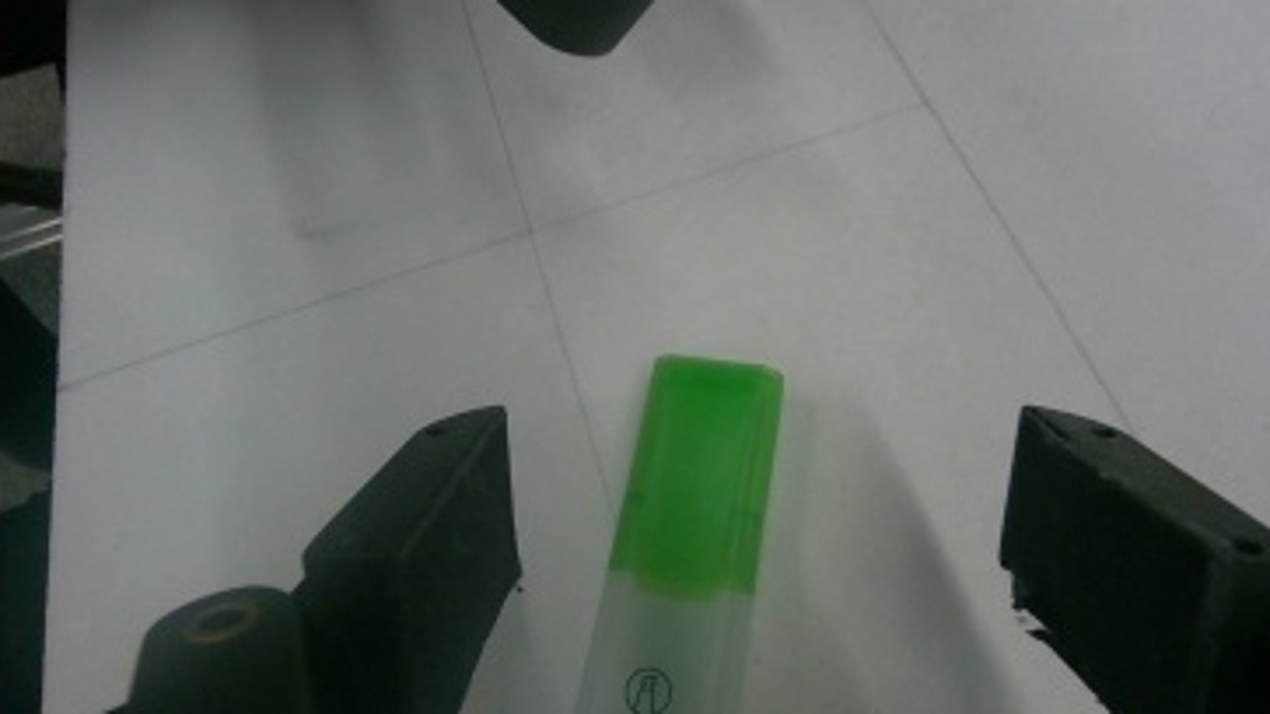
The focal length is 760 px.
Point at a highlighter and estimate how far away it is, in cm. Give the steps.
Location: (697, 519)
Edge pixels: (608, 590), (750, 610)
Size in the image = √((750 − 608)² + (610 − 590)²) = 143 px
True size ≈ 2.2 cm
Distance = focal length × true size ÷ size in the image = 760 × 2.2 ÷ 143 = 11.7 cm
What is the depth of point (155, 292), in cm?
16.7
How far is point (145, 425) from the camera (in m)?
0.154
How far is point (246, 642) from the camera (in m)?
0.061
